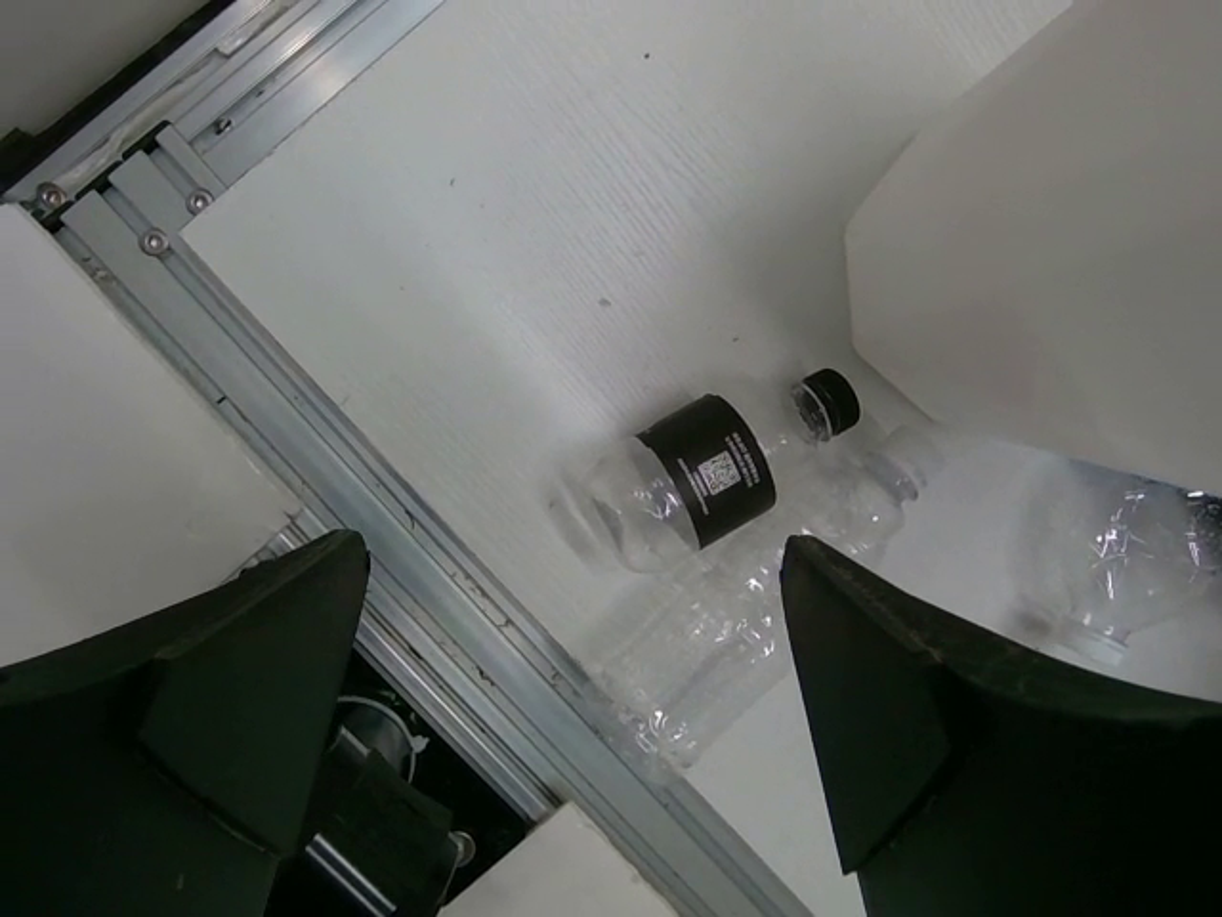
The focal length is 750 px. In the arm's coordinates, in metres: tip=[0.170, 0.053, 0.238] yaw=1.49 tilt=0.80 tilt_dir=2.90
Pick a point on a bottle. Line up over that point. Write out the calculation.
Bottle: pixel (673, 488)
Spot straight below the gripper: (516, 455)
Gap right in the picture ≈ 0.066 m
Gap up in the picture ≈ -0.010 m
Picture right, in the arm's axes = (cos(yaw), sin(yaw)) = (cos(1.49), sin(1.49)) = (0.081, 0.997)
Picture up, in the arm's axes = (-sin(yaw), cos(yaw)) = (-0.997, 0.081)
Move = gap right × picture right + gap up × picture up = 0.066 × (0.081, 0.997) + (-0.010) × (-0.997, 0.081) = (0.015, 0.065) m
Target = tip + move = (0.170, 0.053) + (0.015, 0.065) = (0.185, 0.118) m
Length of the move = √(0.015² + 0.065²) = 0.067 m
Already lined up (within 0.02 m)? 0.067 ≥ 0.02, so no
